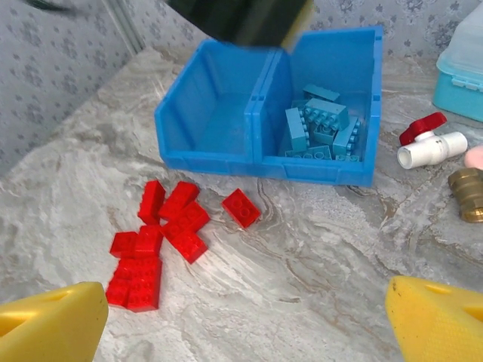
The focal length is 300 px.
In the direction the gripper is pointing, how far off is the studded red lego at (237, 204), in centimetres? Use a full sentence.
The approach-axis offset between the TCP and the studded red lego at (237, 204) is 28.7 centimetres.
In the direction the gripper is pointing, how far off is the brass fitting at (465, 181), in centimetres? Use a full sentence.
The approach-axis offset between the TCP and the brass fitting at (465, 181) is 23.8 centimetres.
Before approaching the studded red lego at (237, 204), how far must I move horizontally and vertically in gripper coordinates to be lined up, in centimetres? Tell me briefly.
Move the gripper 0.7 centimetres left and 13.1 centimetres down.
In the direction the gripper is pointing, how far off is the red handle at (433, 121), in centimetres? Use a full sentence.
The approach-axis offset between the TCP and the red handle at (433, 121) is 30.9 centimetres.
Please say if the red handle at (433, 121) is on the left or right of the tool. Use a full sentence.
The lateral correction needed for the red handle at (433, 121) is to the right.
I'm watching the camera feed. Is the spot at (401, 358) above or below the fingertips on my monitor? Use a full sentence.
In the photo, the spot at (401, 358) is below the fingertips.
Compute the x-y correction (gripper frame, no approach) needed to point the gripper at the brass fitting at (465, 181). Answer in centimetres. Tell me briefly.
Move 26.0 centimetres right and 7.4 centimetres down.
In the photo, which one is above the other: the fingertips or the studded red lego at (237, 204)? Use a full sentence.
In the photo, the studded red lego at (237, 204) is above the fingertips.
